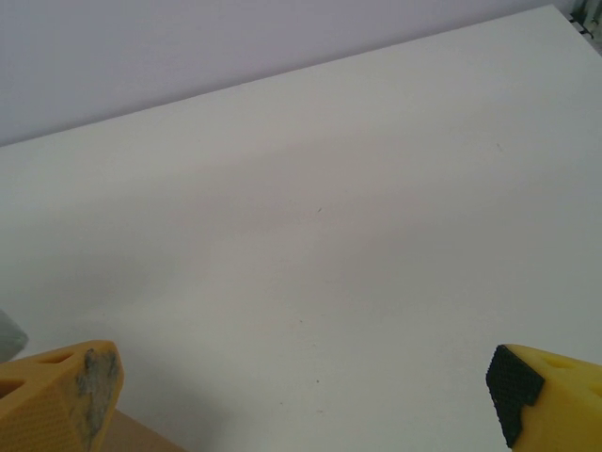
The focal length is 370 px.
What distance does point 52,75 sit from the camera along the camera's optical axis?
54.1cm

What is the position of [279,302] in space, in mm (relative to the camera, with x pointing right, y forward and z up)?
(-23, 358, -75)

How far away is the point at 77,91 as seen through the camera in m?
0.57

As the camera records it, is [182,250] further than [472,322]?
Yes

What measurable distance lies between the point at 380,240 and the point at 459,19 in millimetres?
384

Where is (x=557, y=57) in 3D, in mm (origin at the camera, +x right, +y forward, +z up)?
(314, 450, 207)

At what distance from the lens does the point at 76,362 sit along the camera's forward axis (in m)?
0.08

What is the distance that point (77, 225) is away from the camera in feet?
1.60

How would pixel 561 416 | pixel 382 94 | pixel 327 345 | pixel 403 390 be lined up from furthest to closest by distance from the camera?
pixel 382 94
pixel 327 345
pixel 403 390
pixel 561 416

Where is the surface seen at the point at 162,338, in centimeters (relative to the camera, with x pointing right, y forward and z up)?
(-14.1, 36.6, -11.3)

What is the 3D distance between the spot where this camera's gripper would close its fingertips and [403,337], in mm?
243

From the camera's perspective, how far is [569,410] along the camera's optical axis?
0.220 feet

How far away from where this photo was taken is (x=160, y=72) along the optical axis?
1.817 ft

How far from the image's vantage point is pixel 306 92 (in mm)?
526

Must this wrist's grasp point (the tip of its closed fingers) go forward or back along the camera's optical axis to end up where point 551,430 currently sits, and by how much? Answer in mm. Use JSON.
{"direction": "back", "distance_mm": 22}

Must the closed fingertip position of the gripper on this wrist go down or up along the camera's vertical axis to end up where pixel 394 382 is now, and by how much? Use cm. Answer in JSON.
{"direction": "down", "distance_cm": 9.1}

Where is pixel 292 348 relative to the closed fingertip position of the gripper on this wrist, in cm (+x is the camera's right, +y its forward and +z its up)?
(-1.1, 23.7, -7.5)

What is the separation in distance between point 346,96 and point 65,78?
421 mm

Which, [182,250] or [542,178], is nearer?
[542,178]

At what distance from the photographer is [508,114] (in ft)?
1.37

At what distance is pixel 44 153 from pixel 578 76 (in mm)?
772

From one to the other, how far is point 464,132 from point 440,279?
0.19 metres

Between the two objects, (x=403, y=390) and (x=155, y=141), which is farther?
(x=155, y=141)

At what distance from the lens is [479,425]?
0.878ft

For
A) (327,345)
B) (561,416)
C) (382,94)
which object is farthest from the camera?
(382,94)

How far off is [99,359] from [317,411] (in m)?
0.25
